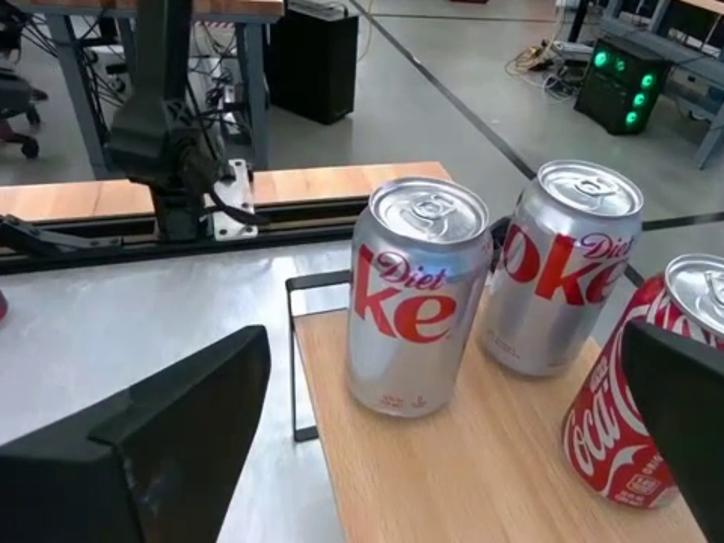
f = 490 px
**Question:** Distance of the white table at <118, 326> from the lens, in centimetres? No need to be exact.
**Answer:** 51

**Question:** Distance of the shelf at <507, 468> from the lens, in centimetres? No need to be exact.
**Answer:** 26

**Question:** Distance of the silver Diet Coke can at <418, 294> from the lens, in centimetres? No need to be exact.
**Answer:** 21

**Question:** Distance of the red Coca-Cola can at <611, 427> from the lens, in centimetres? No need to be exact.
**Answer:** 22

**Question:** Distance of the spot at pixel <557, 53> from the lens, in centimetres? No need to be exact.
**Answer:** 375

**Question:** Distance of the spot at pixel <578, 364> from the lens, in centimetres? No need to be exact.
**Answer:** 31

